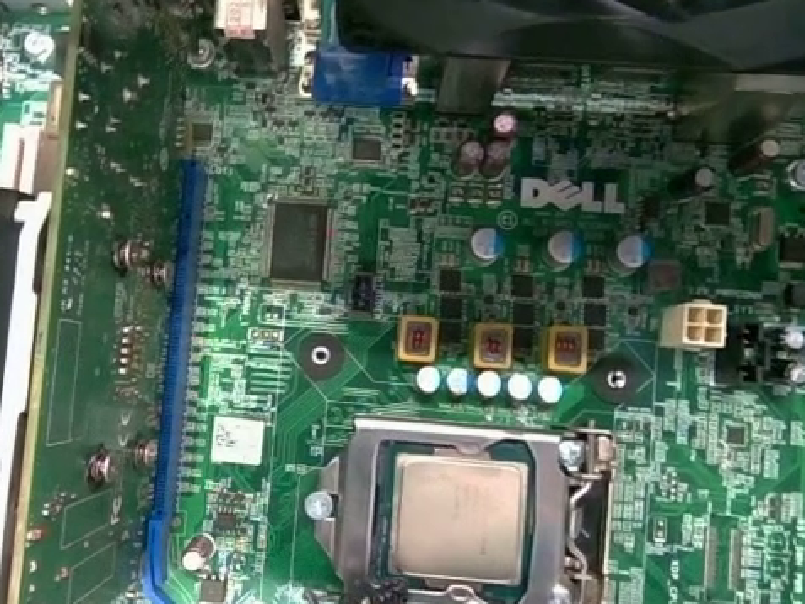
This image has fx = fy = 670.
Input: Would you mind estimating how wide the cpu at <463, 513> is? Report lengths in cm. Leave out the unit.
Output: 3.2
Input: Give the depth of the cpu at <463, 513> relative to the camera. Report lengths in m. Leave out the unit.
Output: 0.164
